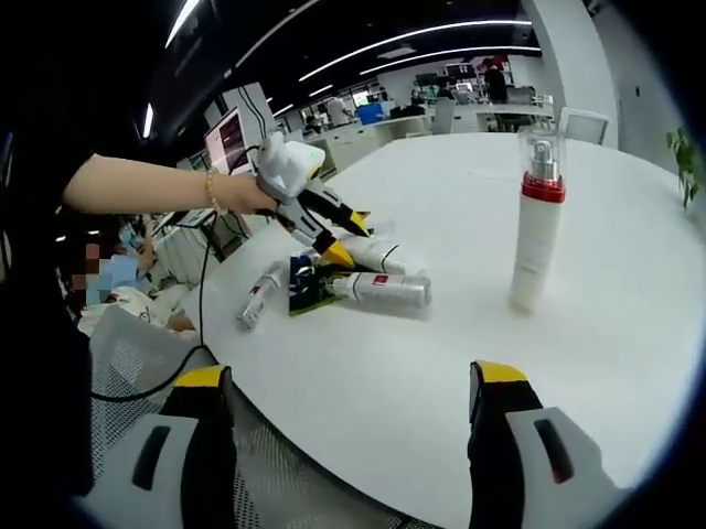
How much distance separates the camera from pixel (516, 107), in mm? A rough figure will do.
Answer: 1747 mm
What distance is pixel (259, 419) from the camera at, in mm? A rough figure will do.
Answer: 197 mm
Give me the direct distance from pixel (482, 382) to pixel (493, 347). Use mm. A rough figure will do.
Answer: 127 mm
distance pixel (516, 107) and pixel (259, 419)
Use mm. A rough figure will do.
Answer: 3306 mm
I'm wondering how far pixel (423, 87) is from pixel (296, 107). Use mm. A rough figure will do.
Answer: 3188 mm
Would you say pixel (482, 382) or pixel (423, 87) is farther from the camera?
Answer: Pixel (423, 87)
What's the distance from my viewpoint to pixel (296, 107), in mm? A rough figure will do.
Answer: 4798 mm
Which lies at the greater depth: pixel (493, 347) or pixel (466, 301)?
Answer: Pixel (466, 301)
